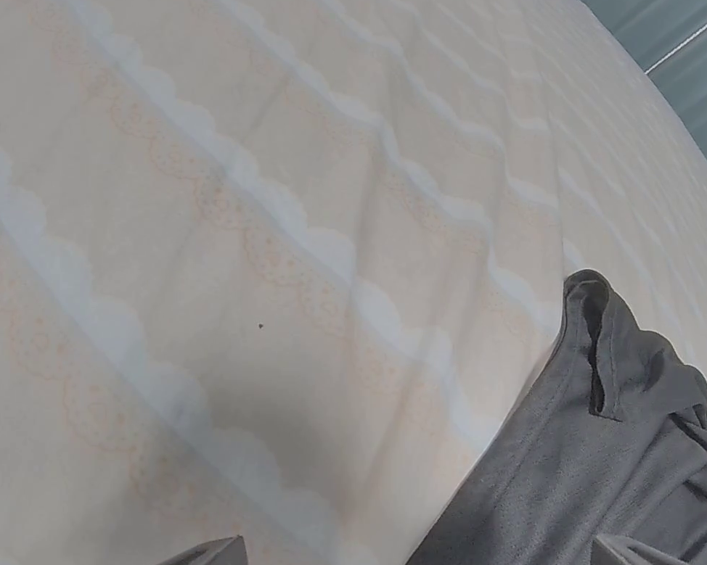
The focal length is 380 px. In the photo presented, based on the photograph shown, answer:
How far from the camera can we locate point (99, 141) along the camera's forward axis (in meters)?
0.135

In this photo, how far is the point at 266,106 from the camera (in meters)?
0.176

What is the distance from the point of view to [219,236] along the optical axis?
0.448 ft

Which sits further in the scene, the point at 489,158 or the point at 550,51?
the point at 550,51

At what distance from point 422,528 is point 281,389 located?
7.0 cm

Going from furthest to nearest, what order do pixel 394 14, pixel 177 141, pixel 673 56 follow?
pixel 673 56
pixel 394 14
pixel 177 141

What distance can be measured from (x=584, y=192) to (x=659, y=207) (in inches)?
7.40

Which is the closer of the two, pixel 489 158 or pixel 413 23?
pixel 489 158

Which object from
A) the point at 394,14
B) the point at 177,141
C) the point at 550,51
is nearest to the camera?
the point at 177,141

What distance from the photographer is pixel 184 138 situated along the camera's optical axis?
150mm

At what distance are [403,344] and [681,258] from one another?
390 mm

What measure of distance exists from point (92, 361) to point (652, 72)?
1.663 metres

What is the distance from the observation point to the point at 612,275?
0.771 ft

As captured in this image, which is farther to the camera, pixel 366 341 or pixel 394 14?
pixel 394 14

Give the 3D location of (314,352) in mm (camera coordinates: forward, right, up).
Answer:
(130, -14, -24)

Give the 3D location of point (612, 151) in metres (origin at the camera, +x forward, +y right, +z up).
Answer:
(0.353, 0.274, 0.157)

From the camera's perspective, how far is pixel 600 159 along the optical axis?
1.058ft

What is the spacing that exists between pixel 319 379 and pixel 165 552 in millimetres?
72

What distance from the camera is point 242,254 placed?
0.448 ft

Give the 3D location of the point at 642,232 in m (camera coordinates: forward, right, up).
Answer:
(0.298, 0.269, 0.060)

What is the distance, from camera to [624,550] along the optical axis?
5.7cm

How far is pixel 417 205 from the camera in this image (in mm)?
182

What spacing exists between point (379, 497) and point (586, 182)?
0.973 feet
